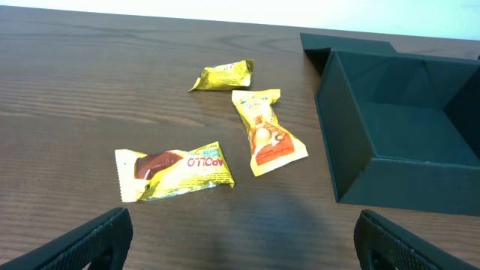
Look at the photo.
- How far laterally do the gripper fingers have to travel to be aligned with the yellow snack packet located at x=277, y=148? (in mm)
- Best guess: 41 mm to the right.
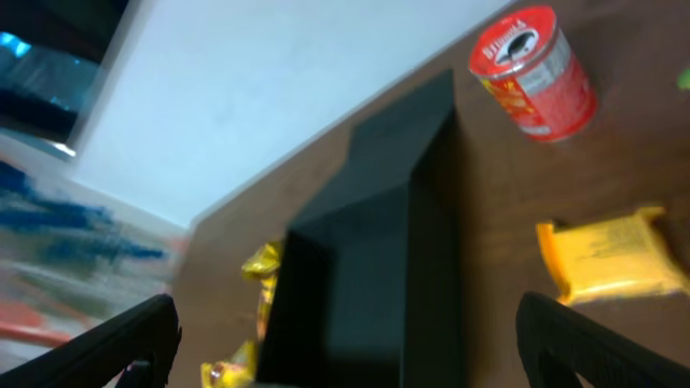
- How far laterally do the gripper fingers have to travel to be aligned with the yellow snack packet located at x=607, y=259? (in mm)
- Best guess: 177 mm to the right.
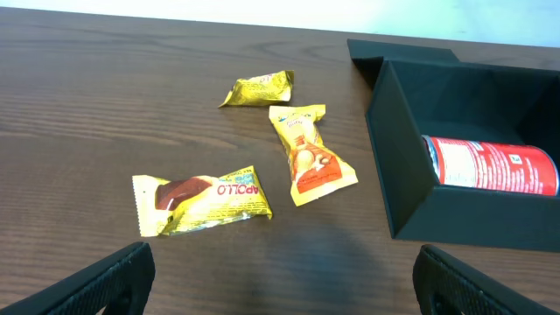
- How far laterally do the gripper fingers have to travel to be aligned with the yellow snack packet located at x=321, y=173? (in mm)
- Best guess: 39 mm to the right.
